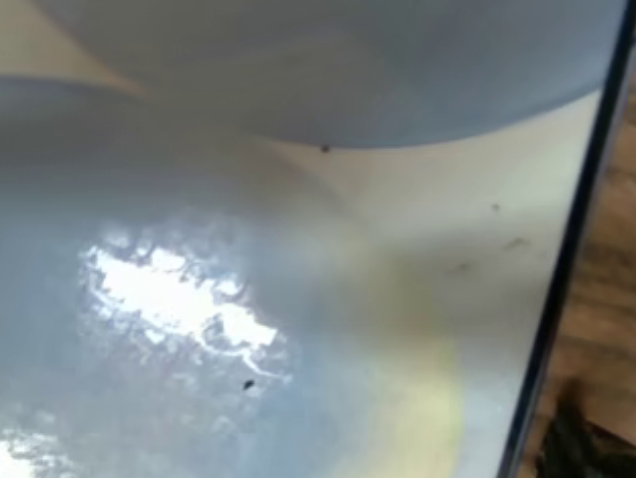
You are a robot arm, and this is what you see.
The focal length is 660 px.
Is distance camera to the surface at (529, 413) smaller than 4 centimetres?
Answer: No.
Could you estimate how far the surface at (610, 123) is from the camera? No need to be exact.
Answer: Looking through the camera, the surface at (610, 123) is about 8 centimetres away.
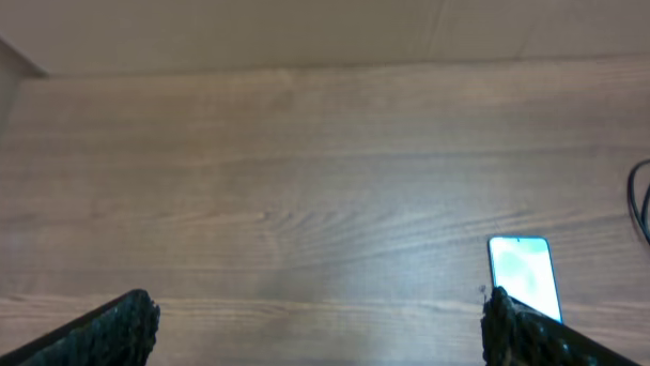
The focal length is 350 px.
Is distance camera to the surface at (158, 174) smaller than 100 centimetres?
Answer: Yes.
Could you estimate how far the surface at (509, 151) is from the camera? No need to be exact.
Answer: Looking through the camera, the surface at (509, 151) is about 51 centimetres away.
